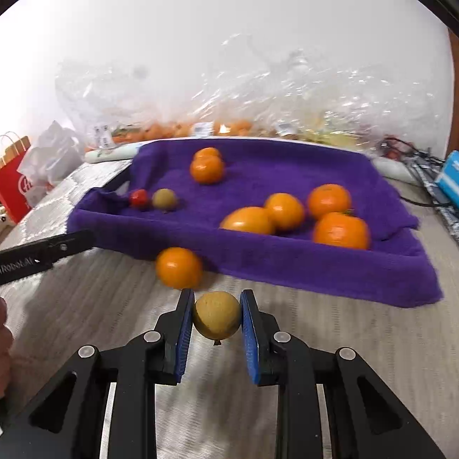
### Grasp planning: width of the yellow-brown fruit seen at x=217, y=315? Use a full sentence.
For the yellow-brown fruit seen at x=217, y=315, the width is 2.6 cm.

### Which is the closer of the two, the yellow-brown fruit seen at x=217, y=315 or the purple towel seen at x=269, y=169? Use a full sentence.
Checking the yellow-brown fruit seen at x=217, y=315 against the purple towel seen at x=269, y=169, the one with less depth is the yellow-brown fruit.

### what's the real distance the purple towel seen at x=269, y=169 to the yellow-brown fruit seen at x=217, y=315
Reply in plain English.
Straight-line distance, the purple towel seen at x=269, y=169 to the yellow-brown fruit seen at x=217, y=315: 23.9 cm.

